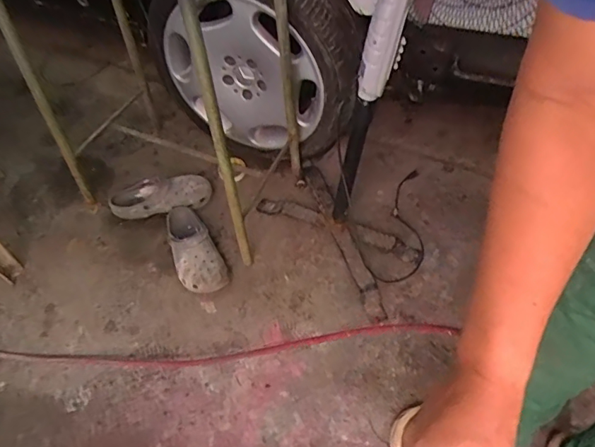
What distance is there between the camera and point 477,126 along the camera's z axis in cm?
170.1

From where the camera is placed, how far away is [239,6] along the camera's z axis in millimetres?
1266

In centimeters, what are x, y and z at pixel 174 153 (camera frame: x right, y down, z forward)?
(-36.7, -21.0, 145.8)

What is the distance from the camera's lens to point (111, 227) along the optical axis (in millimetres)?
1364

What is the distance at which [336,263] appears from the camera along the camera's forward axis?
1.327m

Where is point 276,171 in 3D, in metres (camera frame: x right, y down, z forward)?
(-0.061, -0.151, 1.421)

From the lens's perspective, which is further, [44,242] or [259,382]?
[44,242]

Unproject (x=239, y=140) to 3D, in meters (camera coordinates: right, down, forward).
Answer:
(-0.179, -0.255, 1.498)

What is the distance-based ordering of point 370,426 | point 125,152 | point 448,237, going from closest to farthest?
point 370,426 → point 448,237 → point 125,152

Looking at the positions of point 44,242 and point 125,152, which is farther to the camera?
point 125,152

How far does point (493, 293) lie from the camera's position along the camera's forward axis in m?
0.388

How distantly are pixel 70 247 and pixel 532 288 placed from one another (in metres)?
1.228

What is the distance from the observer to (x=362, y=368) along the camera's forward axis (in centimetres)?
114.8

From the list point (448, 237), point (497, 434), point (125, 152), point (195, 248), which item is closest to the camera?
point (497, 434)

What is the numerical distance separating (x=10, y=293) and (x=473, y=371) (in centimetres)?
122.8

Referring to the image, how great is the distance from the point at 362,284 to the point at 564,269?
34.53 inches

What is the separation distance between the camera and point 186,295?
124.3cm

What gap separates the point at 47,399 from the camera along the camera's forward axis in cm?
112.5

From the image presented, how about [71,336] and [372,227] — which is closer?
[71,336]

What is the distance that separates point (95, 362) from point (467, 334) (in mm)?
999

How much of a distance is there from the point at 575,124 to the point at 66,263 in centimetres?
124.6

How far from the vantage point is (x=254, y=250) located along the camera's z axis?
1329mm

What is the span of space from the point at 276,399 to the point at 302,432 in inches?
3.61
